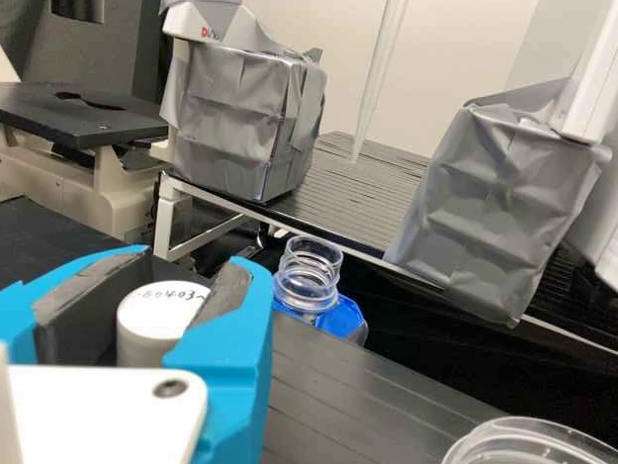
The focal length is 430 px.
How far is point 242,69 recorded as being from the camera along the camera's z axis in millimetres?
324

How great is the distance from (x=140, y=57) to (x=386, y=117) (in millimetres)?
708

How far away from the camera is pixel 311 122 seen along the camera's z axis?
15.15 inches

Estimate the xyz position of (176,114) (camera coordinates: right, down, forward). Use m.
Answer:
(-0.108, -0.096, 0.355)

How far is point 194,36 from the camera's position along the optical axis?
319 mm

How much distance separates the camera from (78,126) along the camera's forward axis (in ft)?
1.220

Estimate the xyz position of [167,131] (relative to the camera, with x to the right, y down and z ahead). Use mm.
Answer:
(-139, -99, 426)

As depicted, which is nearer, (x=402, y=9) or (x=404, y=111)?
(x=402, y=9)

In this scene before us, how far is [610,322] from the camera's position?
0.981ft

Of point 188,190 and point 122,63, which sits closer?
point 188,190

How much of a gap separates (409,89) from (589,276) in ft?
1.967

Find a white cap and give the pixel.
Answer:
(155, 321)

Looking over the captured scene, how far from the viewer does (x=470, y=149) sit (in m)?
0.258

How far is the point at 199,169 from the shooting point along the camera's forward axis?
1.181 ft

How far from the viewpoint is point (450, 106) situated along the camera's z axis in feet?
2.558

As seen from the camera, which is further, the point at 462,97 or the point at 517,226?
the point at 462,97

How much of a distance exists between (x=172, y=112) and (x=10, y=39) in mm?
731

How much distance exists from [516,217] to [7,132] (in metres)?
0.476
